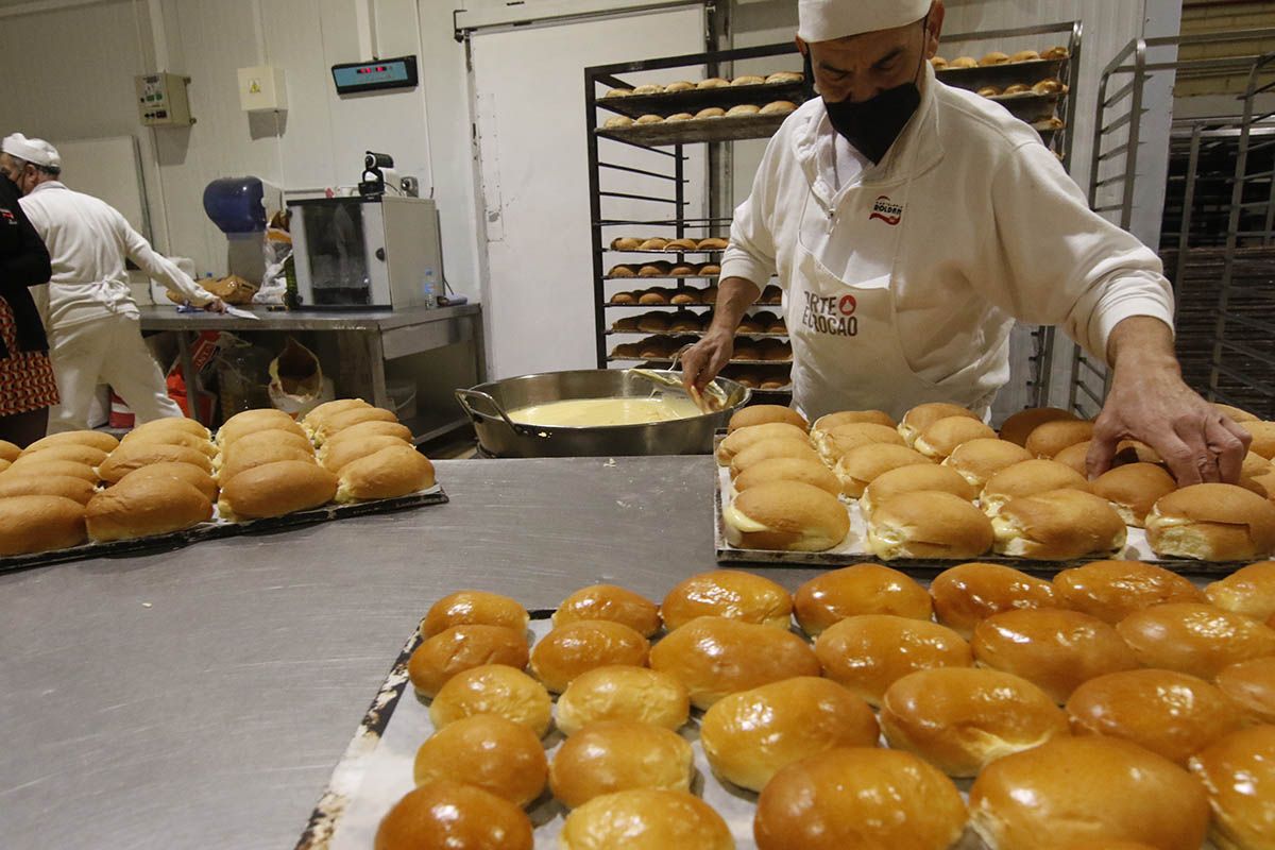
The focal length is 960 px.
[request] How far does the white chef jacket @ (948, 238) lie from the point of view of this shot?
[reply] 134 centimeters
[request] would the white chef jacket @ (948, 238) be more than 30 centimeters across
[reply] yes
